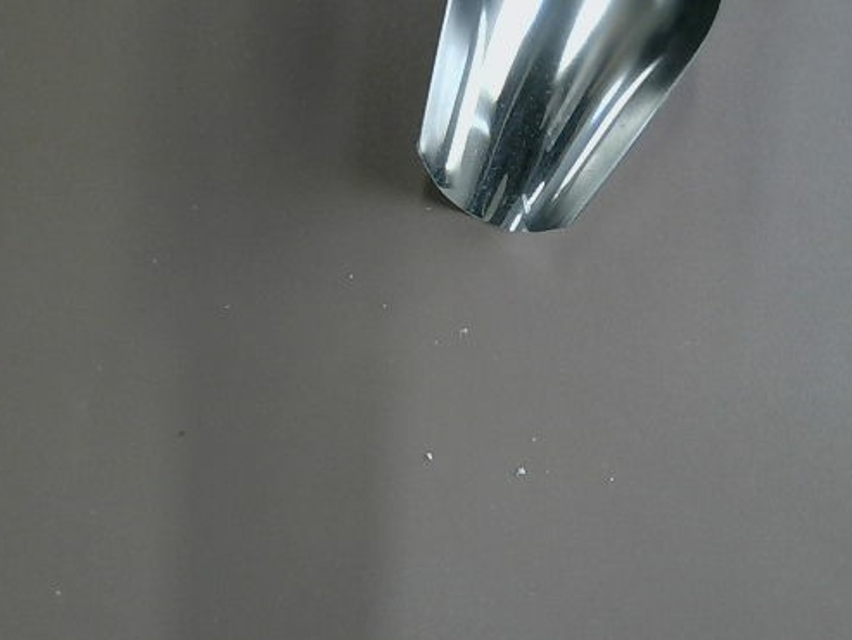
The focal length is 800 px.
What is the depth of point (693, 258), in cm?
33.6
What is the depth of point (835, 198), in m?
0.33
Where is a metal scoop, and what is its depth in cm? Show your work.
Pixel: (571, 47)
Opposite edges: (443, 22), (679, 76)
Apparent size = sqrt((679 - 443)^2 + (76 - 22)^2) = 242 px
Physical size: about 9.3 cm
Distance = focal length * physical size / apparent size = 800 * 9.3 / 242 = 30.7 cm
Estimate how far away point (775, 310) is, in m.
0.34
